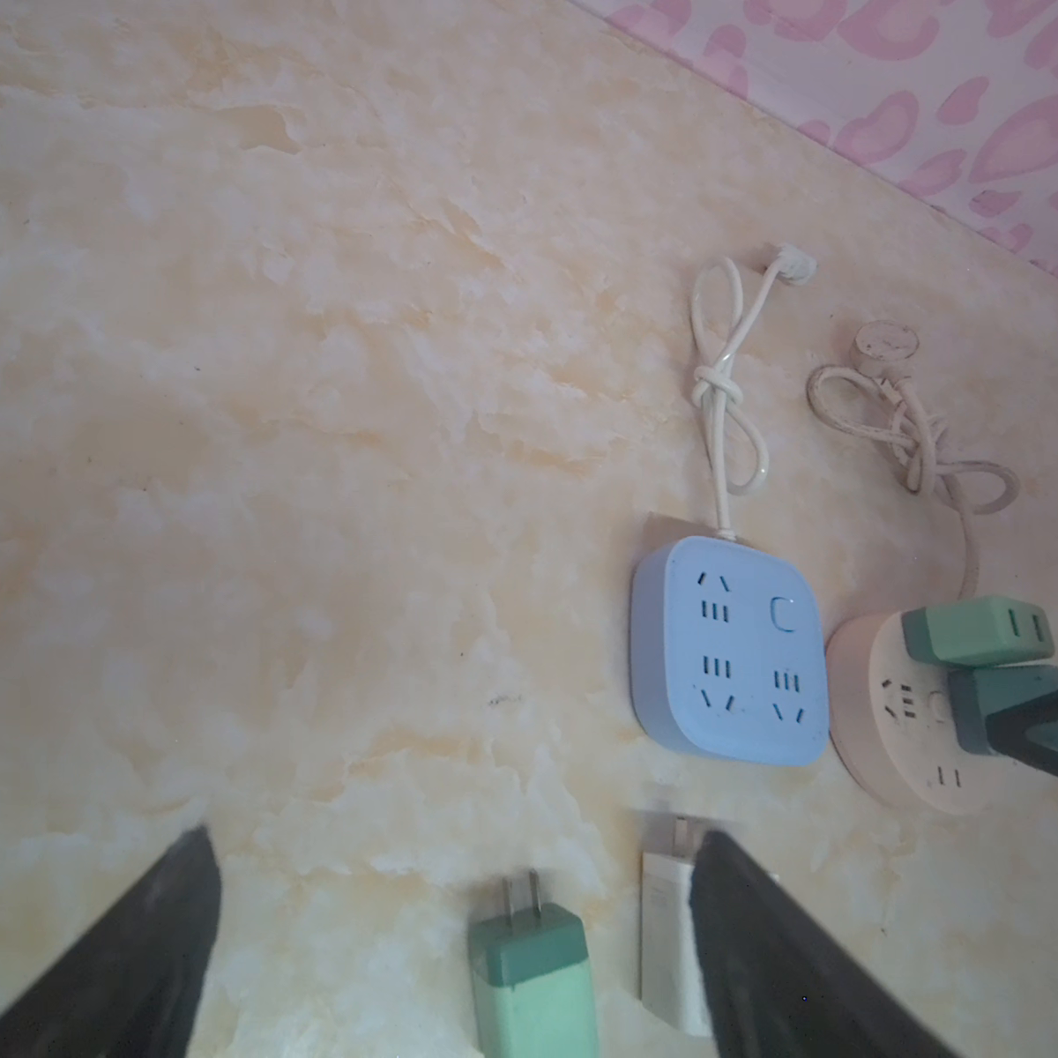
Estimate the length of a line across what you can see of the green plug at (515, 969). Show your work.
True size: about 4.4 cm
Edge pixels: (472, 974), (588, 961)
Apparent size = sqrt((588 - 472)^2 + (974 - 961)^2) = 117 px
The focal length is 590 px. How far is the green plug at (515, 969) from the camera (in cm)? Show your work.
Distance = focal length * true size / apparent size = 590 * 4.4 / 117 = 22.2 cm
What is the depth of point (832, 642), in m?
0.342
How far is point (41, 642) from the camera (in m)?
0.217
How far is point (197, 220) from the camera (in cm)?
28.6
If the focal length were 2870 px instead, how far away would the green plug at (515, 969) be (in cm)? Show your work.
Distance = focal length * true size / apparent size = 2870 * 4.4 / 117 = 107.9 cm
